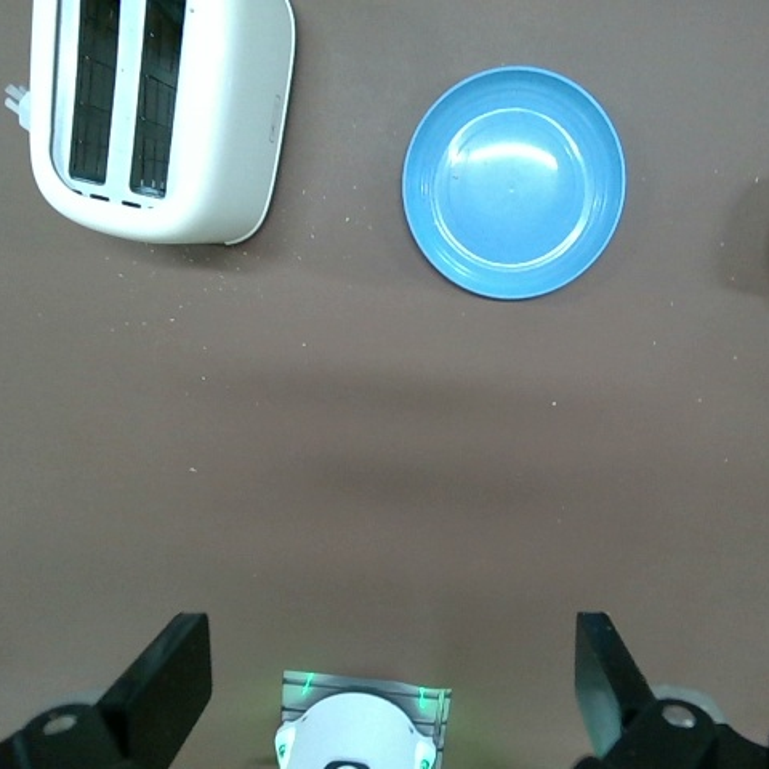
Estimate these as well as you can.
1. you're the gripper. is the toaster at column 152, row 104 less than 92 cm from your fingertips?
Yes
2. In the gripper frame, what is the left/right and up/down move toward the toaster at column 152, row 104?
18.2 cm to the left, 23.4 cm up
